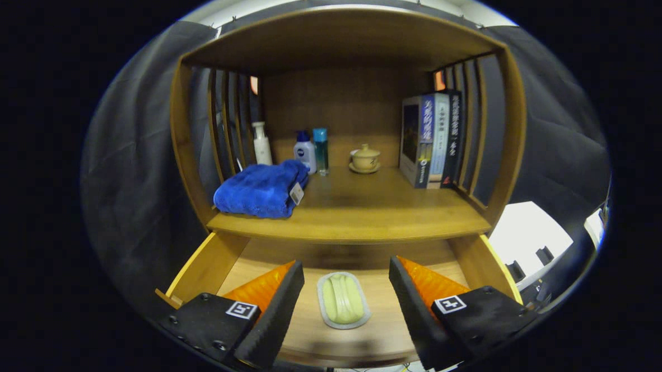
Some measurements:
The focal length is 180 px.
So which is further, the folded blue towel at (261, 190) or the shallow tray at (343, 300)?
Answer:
The folded blue towel
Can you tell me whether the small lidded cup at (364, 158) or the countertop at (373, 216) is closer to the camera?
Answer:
The countertop
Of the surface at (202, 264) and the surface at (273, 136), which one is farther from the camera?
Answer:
The surface at (273, 136)
